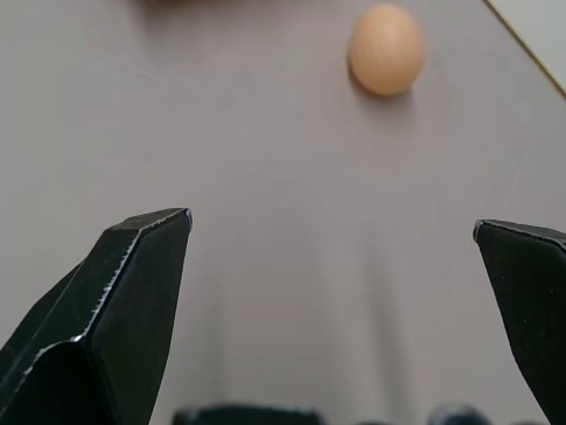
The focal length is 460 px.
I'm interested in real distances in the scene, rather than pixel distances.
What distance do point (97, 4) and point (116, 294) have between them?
0.652 ft

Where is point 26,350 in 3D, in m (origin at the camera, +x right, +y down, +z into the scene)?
(-0.031, 0.017, 0.057)

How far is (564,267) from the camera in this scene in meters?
0.070

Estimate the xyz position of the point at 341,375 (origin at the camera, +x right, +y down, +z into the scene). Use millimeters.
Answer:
(23, 64, 182)

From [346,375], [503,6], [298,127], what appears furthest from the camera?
[503,6]

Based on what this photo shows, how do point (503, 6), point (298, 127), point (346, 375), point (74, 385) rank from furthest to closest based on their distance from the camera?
point (503, 6)
point (298, 127)
point (346, 375)
point (74, 385)

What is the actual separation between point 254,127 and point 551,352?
0.536 ft

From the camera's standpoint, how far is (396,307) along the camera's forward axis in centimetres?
19.8

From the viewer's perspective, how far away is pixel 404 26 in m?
0.228

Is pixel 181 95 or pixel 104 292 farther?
pixel 181 95

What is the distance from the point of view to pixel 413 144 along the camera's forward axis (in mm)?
234

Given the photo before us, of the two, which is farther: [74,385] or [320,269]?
[320,269]

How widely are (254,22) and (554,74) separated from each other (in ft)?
0.641

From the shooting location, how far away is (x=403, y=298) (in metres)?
0.200

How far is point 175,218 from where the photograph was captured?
0.303 ft

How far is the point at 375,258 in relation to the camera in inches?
8.06

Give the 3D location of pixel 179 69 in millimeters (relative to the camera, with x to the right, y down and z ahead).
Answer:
(-48, -67, 215)

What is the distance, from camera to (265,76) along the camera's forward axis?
22.6 centimetres

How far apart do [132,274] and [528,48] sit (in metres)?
0.307

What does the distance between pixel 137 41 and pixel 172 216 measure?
0.155 metres

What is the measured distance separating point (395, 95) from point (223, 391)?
0.545 feet

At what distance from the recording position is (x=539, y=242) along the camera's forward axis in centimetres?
7.7

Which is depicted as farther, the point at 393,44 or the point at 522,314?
the point at 393,44
